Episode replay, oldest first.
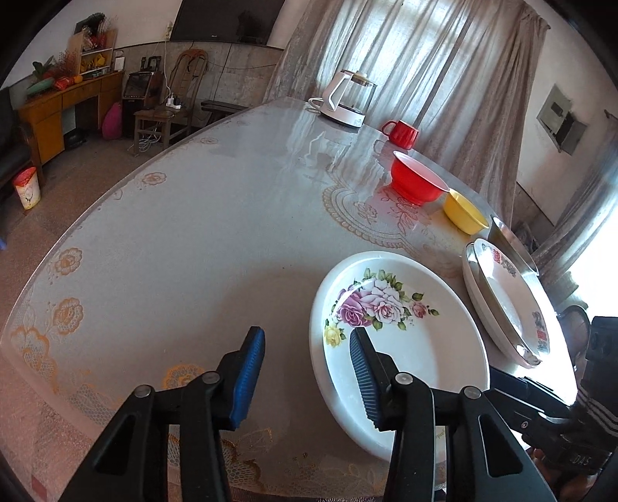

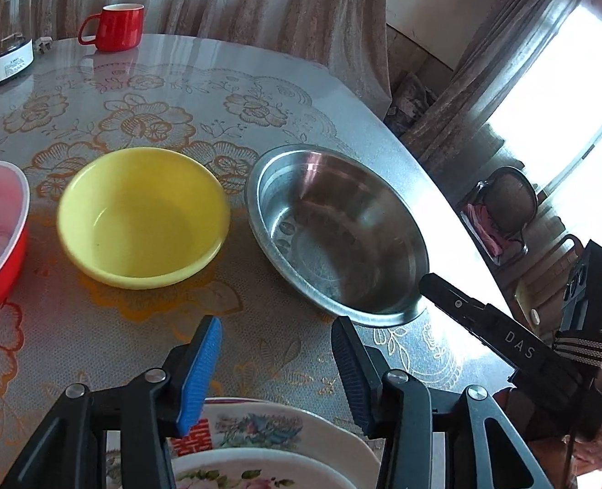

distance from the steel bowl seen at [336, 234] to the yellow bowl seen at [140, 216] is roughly 17.7 cm
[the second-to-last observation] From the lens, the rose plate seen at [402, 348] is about 15.3 cm away.
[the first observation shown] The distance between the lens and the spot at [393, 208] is 31.2 cm.
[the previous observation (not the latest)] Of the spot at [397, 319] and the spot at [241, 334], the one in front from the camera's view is the spot at [241, 334].
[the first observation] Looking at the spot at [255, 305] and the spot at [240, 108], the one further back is the spot at [240, 108].
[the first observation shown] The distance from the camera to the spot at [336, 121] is 58.8 cm.
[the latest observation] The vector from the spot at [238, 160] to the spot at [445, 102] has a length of 228.2 cm.
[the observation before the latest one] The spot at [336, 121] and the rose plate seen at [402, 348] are 65.2 cm apart.
